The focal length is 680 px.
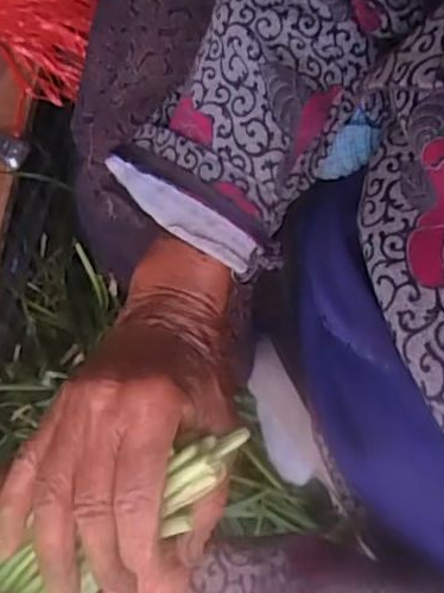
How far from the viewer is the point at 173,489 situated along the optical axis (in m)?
0.327

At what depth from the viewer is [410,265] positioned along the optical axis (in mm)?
279

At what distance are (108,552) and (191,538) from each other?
0.121 feet

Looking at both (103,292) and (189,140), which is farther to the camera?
(103,292)

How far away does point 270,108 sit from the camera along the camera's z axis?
35.8 centimetres

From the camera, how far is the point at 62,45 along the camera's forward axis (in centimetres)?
73.1

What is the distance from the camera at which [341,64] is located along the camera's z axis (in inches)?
14.41

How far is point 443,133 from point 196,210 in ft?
0.488

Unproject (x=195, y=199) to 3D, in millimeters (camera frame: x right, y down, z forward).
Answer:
(-15, -54, 371)

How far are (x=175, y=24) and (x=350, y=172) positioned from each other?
18.5 cm

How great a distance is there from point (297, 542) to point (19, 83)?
0.549 m

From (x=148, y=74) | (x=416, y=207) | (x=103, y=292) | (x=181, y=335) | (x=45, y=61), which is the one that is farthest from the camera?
(x=103, y=292)

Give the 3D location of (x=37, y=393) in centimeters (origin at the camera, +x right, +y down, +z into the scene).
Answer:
(-21.4, 10.8, 81.6)

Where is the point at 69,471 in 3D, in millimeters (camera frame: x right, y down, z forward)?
(-69, 76, 326)

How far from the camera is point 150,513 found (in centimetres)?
31.1

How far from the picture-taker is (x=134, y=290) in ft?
1.260

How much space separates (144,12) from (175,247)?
0.688ft

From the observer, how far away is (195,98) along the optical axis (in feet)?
1.258

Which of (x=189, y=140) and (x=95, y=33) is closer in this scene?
(x=189, y=140)

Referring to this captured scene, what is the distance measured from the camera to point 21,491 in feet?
1.108

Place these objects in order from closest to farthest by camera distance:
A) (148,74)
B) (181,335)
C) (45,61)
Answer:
1. (181,335)
2. (148,74)
3. (45,61)

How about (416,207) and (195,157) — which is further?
(195,157)
